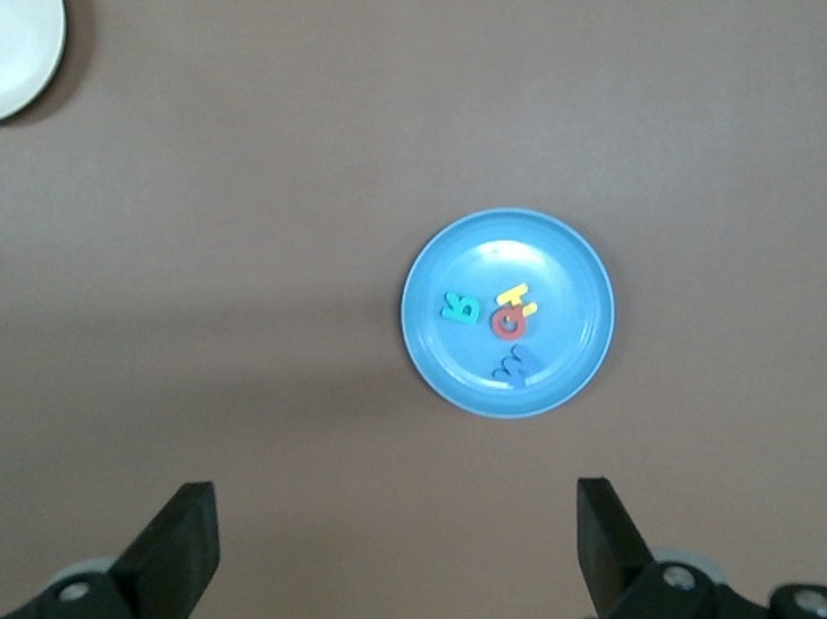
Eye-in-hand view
(1) Advance the TCP 0.2 m along its approach direction: would it remain short of the blue plate located at 569,356?
Solution: Yes
(2) State the lateral offset of the blue plate located at 569,356 with respect to the gripper tips.
Solution: Right 0.139 m
